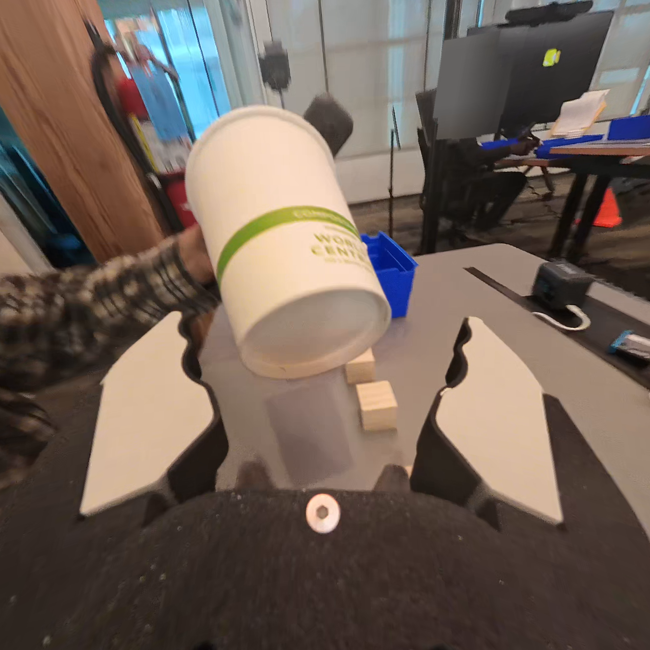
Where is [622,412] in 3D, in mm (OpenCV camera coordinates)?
(324, 95, 298)

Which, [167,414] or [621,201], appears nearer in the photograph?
[167,414]

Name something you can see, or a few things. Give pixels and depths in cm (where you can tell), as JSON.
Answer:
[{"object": "blue bin", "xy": [390, 271], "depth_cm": 43.6}, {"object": "white cable", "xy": [580, 323]}, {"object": "cup", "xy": [281, 246], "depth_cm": 9.5}, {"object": "plaid sleeve", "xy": [105, 291], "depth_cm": 32.9}]

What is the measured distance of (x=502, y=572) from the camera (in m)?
0.043

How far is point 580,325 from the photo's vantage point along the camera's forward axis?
0.424 metres

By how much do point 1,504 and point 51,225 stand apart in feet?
12.549

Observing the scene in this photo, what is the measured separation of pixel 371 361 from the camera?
361 millimetres

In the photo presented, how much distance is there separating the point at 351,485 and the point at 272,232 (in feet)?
0.858

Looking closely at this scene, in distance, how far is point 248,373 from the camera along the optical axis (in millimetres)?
428

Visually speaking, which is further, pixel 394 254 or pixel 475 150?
pixel 475 150

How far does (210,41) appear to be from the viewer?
3.520 m

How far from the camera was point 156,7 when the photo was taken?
10.865 ft

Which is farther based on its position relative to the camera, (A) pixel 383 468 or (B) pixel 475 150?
(B) pixel 475 150

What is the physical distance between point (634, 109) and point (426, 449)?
8.332 meters

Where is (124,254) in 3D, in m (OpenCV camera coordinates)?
(-0.480, -0.169, 0.654)

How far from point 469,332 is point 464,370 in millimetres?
25

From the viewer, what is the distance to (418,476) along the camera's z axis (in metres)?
0.248

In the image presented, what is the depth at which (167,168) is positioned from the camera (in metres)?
0.604
